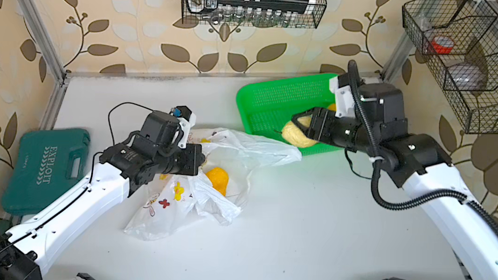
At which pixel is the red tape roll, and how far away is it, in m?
(442, 45), 0.828 m
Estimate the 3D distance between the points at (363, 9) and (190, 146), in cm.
74.3
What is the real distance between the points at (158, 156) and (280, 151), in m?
0.326
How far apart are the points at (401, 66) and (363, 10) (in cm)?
28.7
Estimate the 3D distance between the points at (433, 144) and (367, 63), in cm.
77.8
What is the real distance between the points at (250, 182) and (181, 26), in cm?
53.6
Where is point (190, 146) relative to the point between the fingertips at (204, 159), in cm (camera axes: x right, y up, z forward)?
-3.0, 4.1, -9.5
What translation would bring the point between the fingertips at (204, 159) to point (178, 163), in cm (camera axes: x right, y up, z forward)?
-5.4, 1.0, -11.6
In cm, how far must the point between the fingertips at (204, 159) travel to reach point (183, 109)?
14.3
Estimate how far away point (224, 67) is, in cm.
126.2
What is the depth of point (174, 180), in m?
0.800
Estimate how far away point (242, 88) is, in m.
1.076
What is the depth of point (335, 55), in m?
1.205
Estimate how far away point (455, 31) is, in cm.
89.2
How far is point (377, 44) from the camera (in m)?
1.175
